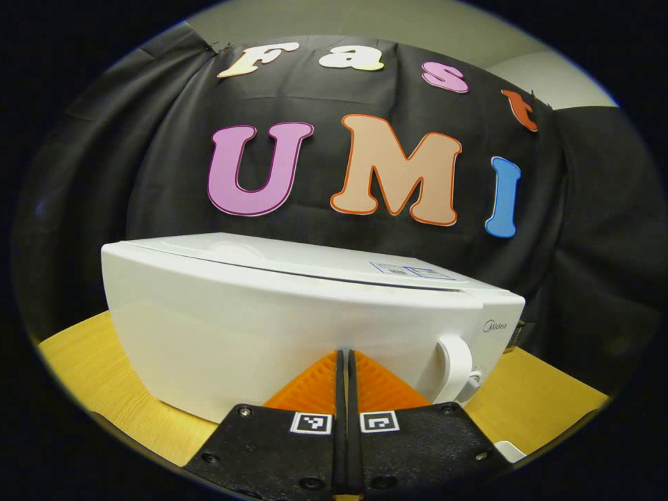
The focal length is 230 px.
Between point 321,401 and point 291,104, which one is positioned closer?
point 321,401

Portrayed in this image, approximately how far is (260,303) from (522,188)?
32.35 inches

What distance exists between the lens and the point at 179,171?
1.695 feet

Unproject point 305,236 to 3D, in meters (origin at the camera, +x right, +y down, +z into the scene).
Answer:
(-0.068, -0.037, 0.528)

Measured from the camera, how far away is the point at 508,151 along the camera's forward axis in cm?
50.0

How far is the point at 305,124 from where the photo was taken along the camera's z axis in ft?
1.623

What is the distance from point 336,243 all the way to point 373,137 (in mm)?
324

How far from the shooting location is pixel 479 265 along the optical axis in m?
0.548

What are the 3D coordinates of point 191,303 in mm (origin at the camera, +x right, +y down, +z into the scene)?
(-97, 40, 125)

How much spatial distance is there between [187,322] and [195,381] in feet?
0.239

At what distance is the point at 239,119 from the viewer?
501 mm

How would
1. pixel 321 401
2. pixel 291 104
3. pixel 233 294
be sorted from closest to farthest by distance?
pixel 321 401
pixel 233 294
pixel 291 104

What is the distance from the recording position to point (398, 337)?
0.133m

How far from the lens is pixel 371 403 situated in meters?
0.081

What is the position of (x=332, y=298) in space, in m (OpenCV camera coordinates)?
(-0.001, 0.032, 0.128)

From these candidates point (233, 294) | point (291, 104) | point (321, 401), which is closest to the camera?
point (321, 401)

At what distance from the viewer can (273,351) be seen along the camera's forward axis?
0.131 metres

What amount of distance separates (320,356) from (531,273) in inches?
32.29

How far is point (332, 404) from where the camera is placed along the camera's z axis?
80 mm

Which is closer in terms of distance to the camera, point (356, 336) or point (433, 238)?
point (356, 336)

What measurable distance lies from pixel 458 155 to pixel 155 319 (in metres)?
0.718

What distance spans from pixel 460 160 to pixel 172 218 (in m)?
0.850

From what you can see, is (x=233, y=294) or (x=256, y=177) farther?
(x=256, y=177)
